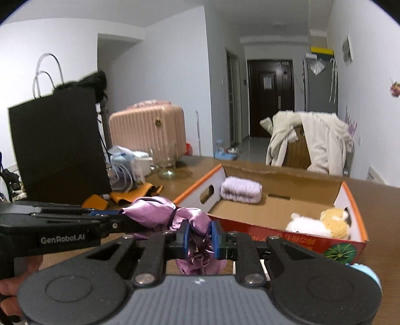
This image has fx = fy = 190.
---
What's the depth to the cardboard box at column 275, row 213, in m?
0.39 meters
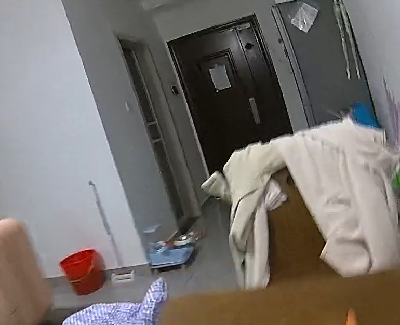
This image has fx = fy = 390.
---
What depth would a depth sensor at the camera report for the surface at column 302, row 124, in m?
4.58 meters
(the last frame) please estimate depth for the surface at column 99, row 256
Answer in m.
3.02 meters
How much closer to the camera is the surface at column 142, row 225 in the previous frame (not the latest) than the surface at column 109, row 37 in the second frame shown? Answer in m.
3.25 meters
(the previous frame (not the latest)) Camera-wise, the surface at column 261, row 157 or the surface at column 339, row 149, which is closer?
The surface at column 339, row 149
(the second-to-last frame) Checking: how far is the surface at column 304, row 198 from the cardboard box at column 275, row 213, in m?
0.10 meters
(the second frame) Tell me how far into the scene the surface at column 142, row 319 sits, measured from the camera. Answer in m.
0.14 meters
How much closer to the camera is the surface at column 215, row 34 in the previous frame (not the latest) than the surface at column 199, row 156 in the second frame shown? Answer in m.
2.45 meters
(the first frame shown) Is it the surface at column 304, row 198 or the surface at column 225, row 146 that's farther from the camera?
The surface at column 225, row 146
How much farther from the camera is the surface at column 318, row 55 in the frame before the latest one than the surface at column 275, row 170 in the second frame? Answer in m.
0.81 meters
